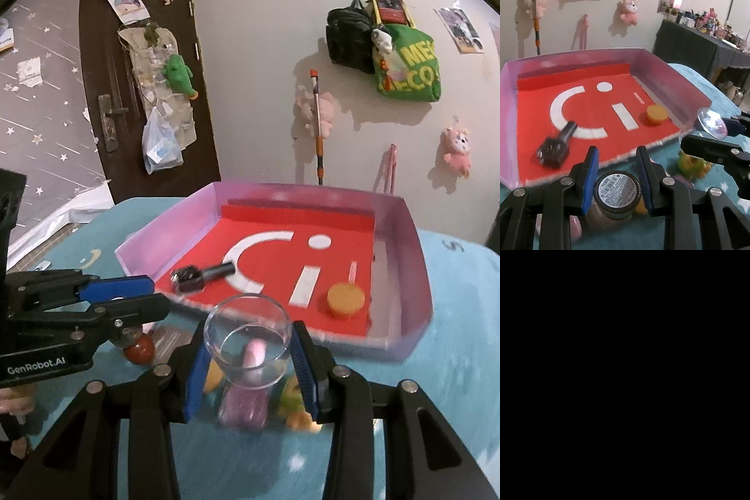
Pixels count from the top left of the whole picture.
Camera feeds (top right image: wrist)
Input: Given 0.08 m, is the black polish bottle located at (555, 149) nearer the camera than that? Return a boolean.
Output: False
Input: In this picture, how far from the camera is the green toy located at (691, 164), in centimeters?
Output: 19.1 cm
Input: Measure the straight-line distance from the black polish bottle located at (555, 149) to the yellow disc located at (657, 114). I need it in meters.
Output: 0.168 m
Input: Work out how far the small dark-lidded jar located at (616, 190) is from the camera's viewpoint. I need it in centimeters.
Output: 9.4 cm
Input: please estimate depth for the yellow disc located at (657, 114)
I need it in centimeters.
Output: 26.1 cm
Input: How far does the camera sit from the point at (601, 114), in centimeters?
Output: 26.5 cm
